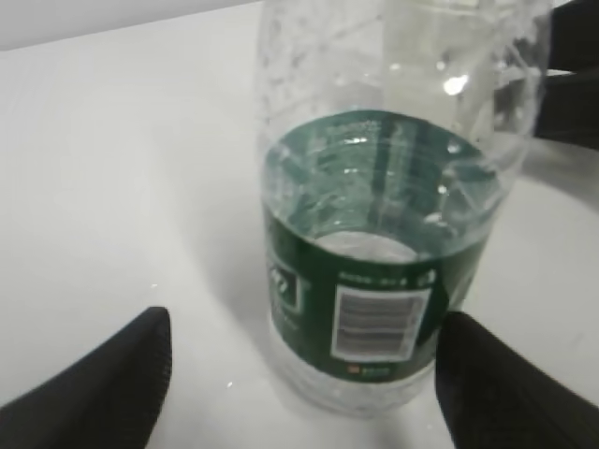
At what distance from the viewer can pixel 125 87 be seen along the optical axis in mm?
313

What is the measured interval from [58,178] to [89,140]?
1.39 inches

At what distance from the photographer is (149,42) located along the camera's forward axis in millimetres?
371

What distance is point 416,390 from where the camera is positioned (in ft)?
0.475

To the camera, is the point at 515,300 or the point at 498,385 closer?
the point at 498,385

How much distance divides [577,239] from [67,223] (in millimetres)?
228

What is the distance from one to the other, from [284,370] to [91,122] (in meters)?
0.203

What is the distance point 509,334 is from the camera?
16.7 cm

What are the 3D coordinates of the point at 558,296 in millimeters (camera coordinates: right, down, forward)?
(100, 34, 180)

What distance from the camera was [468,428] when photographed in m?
0.100

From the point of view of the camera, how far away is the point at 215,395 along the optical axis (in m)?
0.150

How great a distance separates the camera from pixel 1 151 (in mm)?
255

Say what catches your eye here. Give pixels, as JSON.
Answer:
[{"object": "bottle", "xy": [383, 235]}]

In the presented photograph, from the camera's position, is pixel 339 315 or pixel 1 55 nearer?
pixel 339 315

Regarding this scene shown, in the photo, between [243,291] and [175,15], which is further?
[175,15]

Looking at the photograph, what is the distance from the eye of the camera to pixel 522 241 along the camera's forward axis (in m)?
0.203

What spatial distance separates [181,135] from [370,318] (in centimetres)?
19.9

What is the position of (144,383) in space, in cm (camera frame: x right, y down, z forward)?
(-3.4, 3.8, 10.0)
